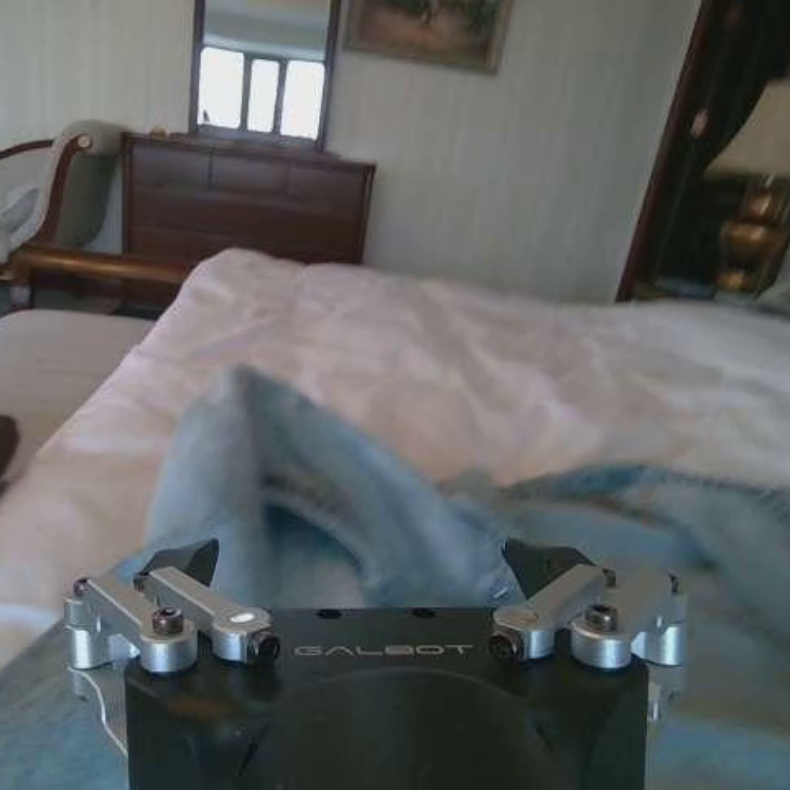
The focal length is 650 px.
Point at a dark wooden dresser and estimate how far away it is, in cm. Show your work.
Pixel: (203, 198)
Opposite edges: (124, 193), (366, 222)
Size in pixels = √((366 − 124)² + (222 − 193)²) = 244 px
True size ≈ 113.5 cm
Distance = focal length × true size ÷ size in pixels = 650 × 113.5 ÷ 244 = 302.4 cm
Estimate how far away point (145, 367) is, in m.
0.787
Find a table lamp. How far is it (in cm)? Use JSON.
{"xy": [789, 144], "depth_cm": 218.1}
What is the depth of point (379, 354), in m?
1.004
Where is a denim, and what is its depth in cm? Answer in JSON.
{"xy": [320, 519], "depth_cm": 35.1}
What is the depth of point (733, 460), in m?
0.813
